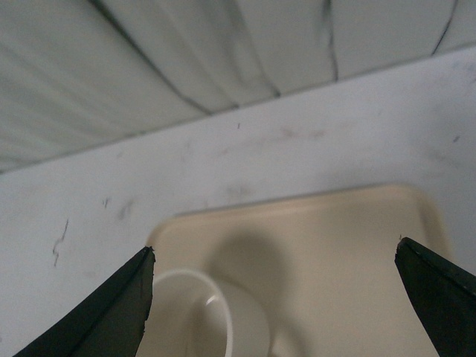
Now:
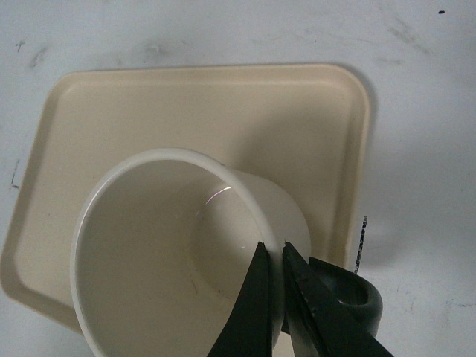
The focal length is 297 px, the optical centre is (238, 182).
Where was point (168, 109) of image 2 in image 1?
[263, 235]
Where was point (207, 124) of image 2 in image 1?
[303, 242]
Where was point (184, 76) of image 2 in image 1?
[272, 208]
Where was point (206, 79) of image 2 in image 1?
[292, 207]
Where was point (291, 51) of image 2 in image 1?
[354, 178]
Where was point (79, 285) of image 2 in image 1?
out of view
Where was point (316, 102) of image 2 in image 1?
[390, 212]
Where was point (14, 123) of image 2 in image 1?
[109, 268]
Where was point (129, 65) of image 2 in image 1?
[215, 205]
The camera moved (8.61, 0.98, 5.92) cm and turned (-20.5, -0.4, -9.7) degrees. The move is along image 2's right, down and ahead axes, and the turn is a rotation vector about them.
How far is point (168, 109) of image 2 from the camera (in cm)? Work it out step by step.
Same point in image 1: (263, 235)
Lens distortion: small
Without the rotation = (263, 235) rotated by (20.5, 0.4, 9.7) degrees = (265, 132)
Parallax in x = 265 - 168 = 97 px
Pixels from centre = 265 - 238 = 27 px
Depth = (focal length * move right - pixels from centre * move ahead) / parallax = (297 * 8.61 - 27 * 5.92) / 97 = (2557.17 - 159.84) / 97 = 2397.33 / 97 = 24.7 cm
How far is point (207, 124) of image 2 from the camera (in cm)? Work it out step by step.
Same point in image 1: (303, 242)
Lens distortion: small
Without the rotation = (303, 242) rotated by (20.5, 0.4, 9.7) degrees = (302, 145)
Parallax in x = 302 - 207 = 95 px
Pixels from centre = 302 - 238 = 64 px
Depth = (focal length * move right - pixels from centre * move ahead) / parallax = (297 * 8.61 - 64 * 5.92) / 95 = (2557.17 - 378.88) / 95 = 2178.29 / 95 = 22.9 cm
